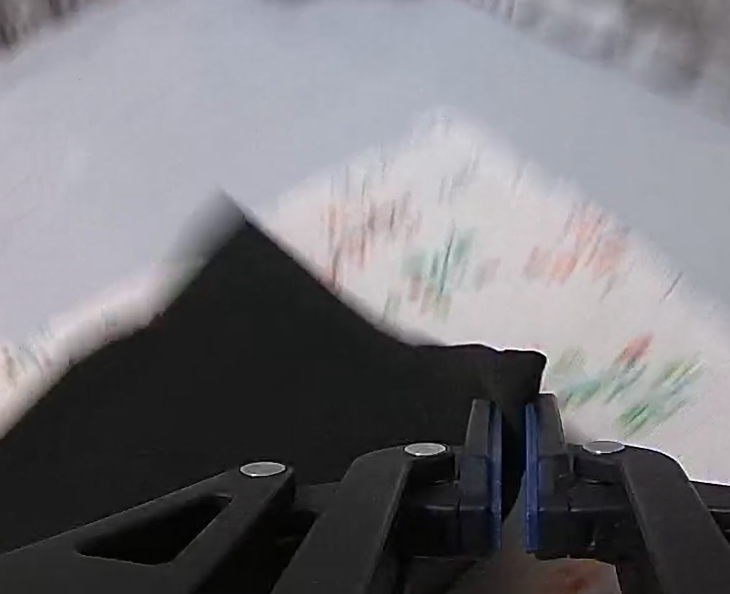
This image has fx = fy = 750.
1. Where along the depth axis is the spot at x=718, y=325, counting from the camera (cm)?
approximately 19.5 centimeters
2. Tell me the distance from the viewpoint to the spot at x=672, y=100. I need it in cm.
approximately 29.3 centimeters
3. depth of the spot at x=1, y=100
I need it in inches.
approximately 28.4 inches
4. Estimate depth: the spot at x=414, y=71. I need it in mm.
approximately 402 millimeters
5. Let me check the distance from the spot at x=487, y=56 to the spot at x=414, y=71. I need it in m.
approximately 0.042 meters
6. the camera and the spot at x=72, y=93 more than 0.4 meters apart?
yes
